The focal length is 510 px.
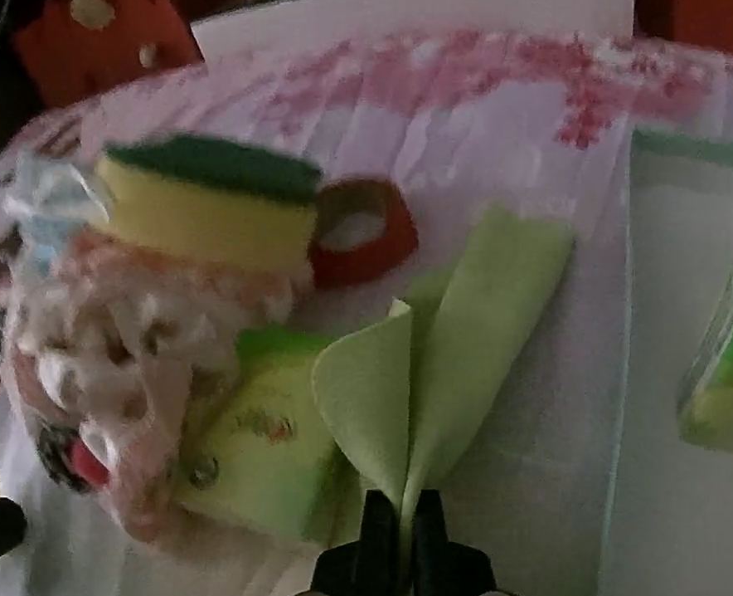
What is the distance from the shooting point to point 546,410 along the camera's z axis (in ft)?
0.501

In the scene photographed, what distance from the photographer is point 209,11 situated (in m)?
0.478

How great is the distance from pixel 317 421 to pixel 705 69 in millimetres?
345

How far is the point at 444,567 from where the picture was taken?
0.084 metres

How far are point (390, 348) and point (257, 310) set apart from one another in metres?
0.060

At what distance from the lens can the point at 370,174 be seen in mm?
255

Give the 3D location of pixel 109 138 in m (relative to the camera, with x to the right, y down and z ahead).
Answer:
(-0.222, -0.144, 0.388)

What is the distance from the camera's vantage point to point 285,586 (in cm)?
13.4

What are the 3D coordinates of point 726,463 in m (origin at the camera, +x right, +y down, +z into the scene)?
(0.111, 0.047, 0.122)

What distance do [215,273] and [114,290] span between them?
0.035 meters

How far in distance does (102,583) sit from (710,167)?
0.298 metres

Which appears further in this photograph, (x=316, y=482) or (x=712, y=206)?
(x=712, y=206)

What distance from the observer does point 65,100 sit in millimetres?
568

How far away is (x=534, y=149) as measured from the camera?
0.791 feet

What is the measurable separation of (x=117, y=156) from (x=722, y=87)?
341 millimetres

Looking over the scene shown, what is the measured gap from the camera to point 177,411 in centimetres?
13.3

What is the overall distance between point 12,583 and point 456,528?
0.608 ft

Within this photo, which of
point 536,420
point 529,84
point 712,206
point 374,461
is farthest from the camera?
point 529,84

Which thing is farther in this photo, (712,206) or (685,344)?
(712,206)

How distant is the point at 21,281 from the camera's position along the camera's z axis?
158mm

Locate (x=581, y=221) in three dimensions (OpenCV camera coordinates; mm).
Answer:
(91, -35, 203)

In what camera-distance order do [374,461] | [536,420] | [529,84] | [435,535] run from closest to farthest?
[435,535] → [374,461] → [536,420] → [529,84]

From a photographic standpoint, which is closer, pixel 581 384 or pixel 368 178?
pixel 581 384
